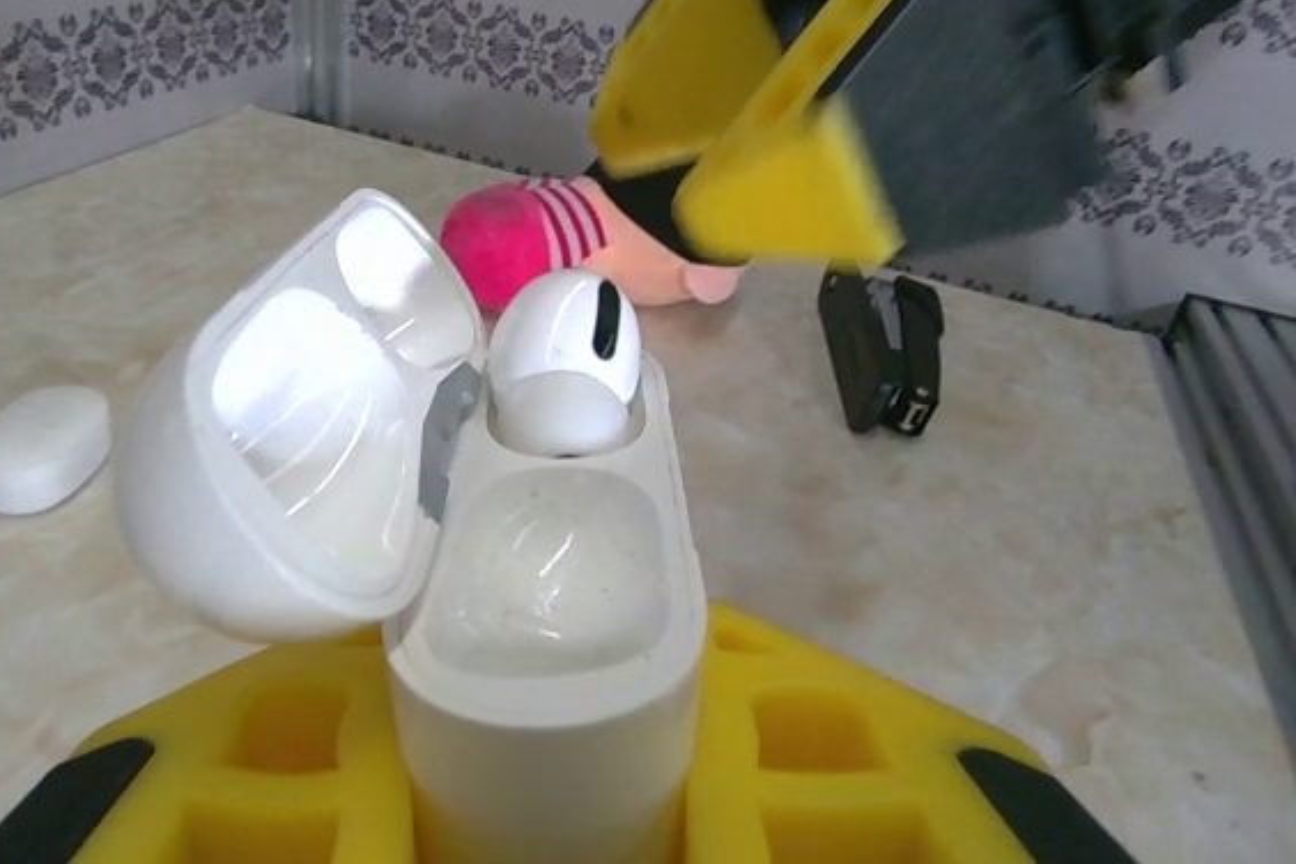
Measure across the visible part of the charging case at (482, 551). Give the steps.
Actual span ~ 4.4 cm
Edge pixels: (234, 297), (688, 762)
Span in pixels = sqrt((688 - 234)**2 + (762 - 297)**2) = 650 px
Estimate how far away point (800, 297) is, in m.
0.575
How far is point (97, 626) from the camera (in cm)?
30.5
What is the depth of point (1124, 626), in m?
0.351
